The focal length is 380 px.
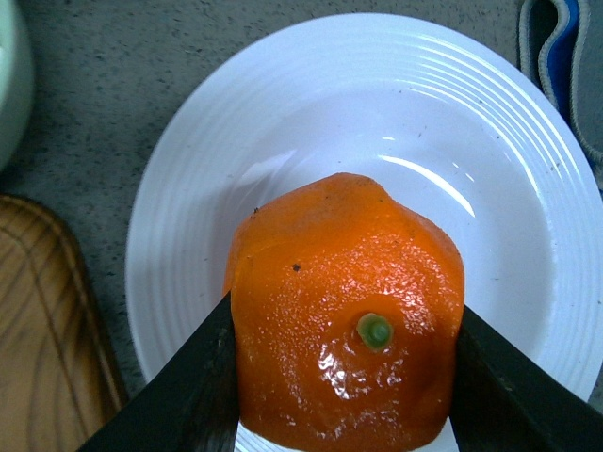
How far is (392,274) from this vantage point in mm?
78

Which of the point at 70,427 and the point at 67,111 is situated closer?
the point at 70,427

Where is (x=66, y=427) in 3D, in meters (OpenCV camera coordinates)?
(-0.088, 0.074, 0.141)

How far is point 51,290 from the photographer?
0.145m

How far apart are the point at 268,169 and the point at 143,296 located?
71mm

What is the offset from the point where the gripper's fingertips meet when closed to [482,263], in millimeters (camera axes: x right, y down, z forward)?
(80, -3, 83)

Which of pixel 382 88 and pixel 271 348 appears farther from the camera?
pixel 382 88

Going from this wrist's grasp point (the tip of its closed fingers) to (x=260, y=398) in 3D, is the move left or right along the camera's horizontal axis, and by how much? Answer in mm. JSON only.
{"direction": "left", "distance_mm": 19}

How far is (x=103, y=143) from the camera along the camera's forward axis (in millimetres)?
164

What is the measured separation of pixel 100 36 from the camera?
0.170 m

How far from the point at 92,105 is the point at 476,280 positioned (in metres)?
0.196

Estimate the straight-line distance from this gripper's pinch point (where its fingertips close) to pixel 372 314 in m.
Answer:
0.025

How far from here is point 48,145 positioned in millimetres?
159

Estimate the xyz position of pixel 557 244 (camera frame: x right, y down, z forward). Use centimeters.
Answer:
(12.1, 0.6, 17.5)

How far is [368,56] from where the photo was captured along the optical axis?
162 mm

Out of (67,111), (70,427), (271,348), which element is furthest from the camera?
(67,111)

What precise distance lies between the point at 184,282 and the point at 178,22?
0.416ft

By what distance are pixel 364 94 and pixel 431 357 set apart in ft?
0.403

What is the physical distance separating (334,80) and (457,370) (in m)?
0.124

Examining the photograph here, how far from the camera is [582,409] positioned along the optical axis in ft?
0.203

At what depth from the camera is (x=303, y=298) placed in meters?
0.077

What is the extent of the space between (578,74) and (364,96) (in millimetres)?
135

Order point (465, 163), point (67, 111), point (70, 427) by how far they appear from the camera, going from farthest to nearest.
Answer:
point (465, 163), point (67, 111), point (70, 427)

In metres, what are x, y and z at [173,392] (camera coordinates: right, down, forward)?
(-0.022, 0.027, 0.064)

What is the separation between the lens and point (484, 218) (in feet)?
0.609

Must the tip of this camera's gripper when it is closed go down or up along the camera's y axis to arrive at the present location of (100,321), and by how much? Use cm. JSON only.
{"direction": "down", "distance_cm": 1.9}
